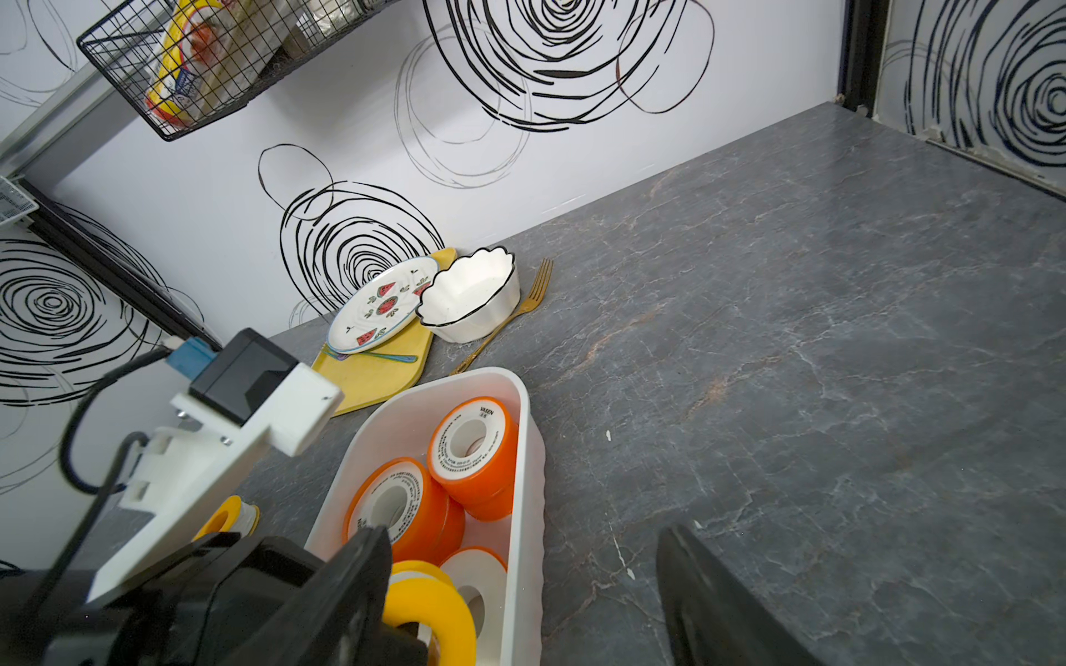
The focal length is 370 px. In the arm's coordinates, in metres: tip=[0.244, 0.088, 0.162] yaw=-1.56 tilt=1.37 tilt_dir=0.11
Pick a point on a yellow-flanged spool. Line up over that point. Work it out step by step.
Yellow-flanged spool: at (429, 619)
Going straight down, the gripper lands: below the picture
Gap right in the picture ≈ -0.077 m
Gap up in the picture ≈ 0.009 m
Picture right, in the arm's axes = (cos(yaw), sin(yaw)) = (cos(-1.56), sin(-1.56)) = (0.011, -1.000)
Picture up, in the arm's axes = (-sin(yaw), cos(yaw)) = (1.000, 0.011)
Move = gap right * picture right + gap up * picture up = -0.077 * (0.011, -1.000) + 0.009 * (1.000, 0.011) = (0.008, 0.077) m
New position = tip + move = (0.244, 0.088) + (0.008, 0.077) = (0.252, 0.165) m
Distance to move = sqrt(0.008^2 + 0.077^2) = 0.077 m
Lined up before the move (within 0.02 m)? 0.077 >= 0.02, so no
